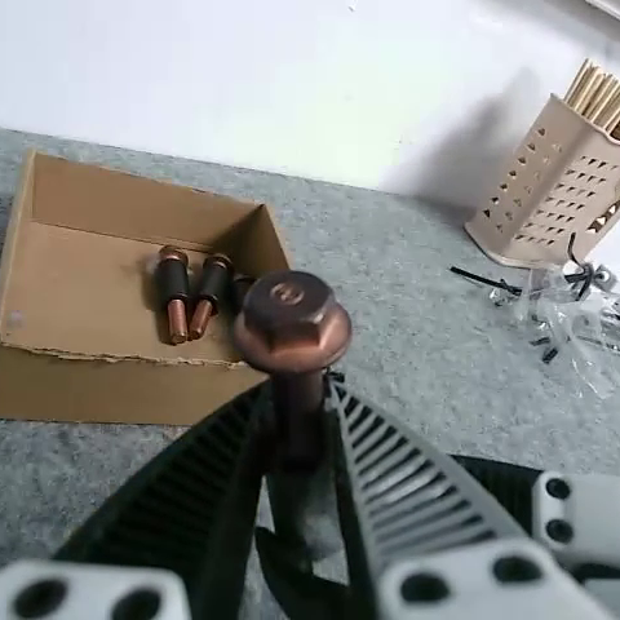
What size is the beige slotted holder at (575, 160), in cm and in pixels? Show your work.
Actual size ≈ 14.1 cm
Opposite edges: (517, 265), (608, 134)
Size in pixels = √((608 - 517)² + (265 - 134)²) = 160 px
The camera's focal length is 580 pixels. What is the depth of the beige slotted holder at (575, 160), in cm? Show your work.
Distance = focal length · actual size / size in pixels = 580 · 14.1 / 160 = 51.1 cm
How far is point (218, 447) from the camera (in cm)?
10.9
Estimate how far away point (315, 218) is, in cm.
48.5
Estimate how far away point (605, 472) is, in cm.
39.0
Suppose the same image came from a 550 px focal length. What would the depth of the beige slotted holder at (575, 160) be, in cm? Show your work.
Distance = focal length · actual size / size in pixels = 550 · 14.1 / 160 = 48.5 cm
